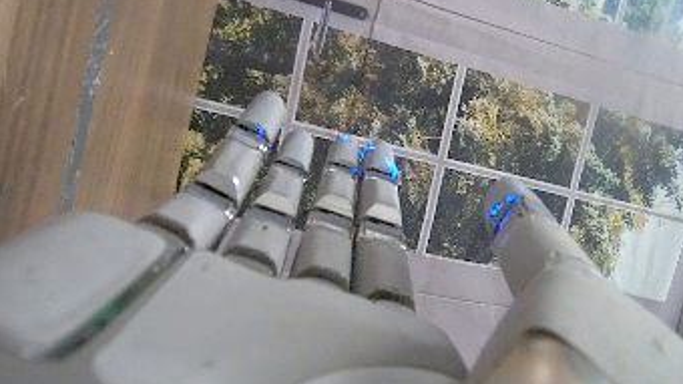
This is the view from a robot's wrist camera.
Query: Has point [376, 95] got more than 50 in of space between it and the camera?
Result: Nope.
Query: What's the camera's distance to point [589, 103], in inches?
Result: 22.6 in.
Query: Point [575, 218] — depth, in inches?
Result: 23.7 in.
Query: farther from camera: point [201, 45] or point [457, 240]?
Result: Point [457, 240].
Query: In the actual world, point [424, 228] is how far from point [575, 218], in inches?
Result: 8.7 in.
Query: Camera distance of point [477, 63], in inches?
Result: 21.8 in.
